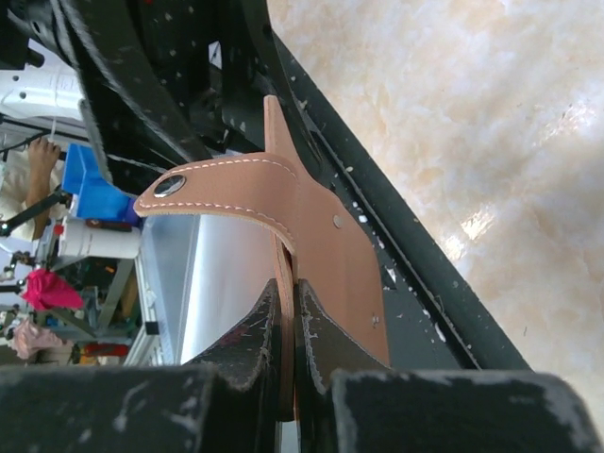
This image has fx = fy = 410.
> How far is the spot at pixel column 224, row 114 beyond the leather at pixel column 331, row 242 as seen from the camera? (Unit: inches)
3 inches
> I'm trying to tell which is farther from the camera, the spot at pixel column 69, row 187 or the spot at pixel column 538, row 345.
The spot at pixel column 69, row 187
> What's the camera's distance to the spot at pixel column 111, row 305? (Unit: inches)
136 inches
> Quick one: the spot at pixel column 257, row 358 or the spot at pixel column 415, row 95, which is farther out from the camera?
The spot at pixel column 415, row 95
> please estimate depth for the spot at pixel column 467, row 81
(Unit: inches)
12 inches
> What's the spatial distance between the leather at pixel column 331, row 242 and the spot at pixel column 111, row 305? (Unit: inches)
147 inches
